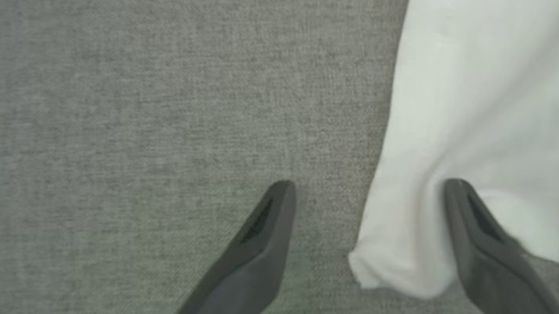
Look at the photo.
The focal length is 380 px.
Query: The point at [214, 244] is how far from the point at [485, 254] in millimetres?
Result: 74
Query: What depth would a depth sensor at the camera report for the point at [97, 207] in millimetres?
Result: 123
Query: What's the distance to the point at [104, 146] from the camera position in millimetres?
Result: 126
